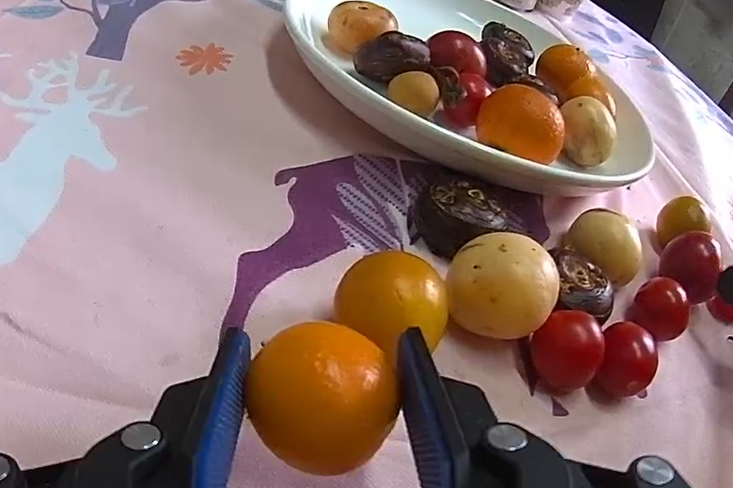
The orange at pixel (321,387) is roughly 1.4 inches across.
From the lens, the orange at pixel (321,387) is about 4.1 inches away.
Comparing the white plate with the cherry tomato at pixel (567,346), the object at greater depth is the white plate.
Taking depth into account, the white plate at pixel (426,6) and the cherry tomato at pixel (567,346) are 12.2 inches apart.
